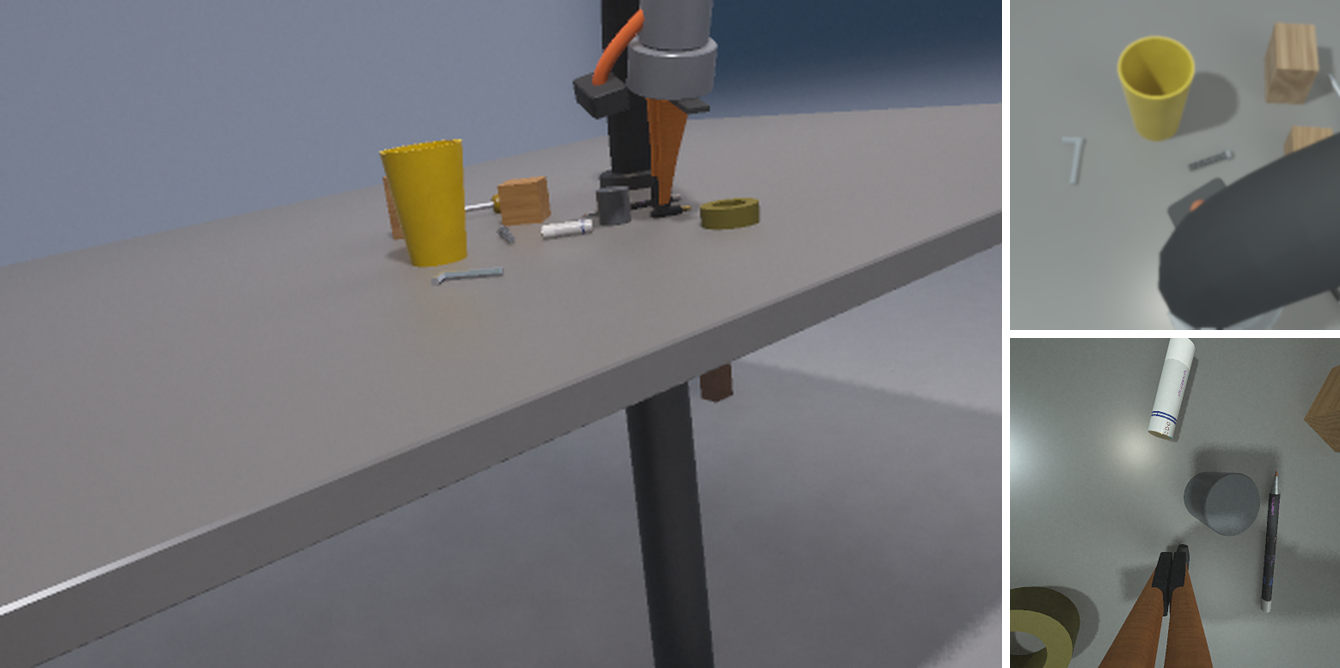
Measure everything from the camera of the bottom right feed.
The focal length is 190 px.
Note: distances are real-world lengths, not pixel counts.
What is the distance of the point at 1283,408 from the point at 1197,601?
6.17 inches

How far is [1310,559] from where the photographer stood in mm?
169

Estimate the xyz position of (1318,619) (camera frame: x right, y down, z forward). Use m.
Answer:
(0.148, 0.120, 0.186)

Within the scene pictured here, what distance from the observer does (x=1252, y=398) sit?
12.8 centimetres

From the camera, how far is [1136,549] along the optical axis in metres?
0.126

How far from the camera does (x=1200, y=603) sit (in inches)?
5.74

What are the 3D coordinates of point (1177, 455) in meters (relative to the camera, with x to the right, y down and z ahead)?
(0.002, -0.030, 0.122)

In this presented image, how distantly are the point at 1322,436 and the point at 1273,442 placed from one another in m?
0.047

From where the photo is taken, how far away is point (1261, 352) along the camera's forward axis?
12.3cm

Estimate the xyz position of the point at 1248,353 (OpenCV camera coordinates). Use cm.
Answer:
(4.8, -9.8, 12.1)

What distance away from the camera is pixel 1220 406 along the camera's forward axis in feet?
0.404

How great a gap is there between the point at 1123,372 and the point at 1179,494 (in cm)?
7.5

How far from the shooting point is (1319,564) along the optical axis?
0.173 metres

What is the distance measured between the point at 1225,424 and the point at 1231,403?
1.4cm

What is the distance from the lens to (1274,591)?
0.164 metres

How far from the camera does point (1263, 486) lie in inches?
5.59
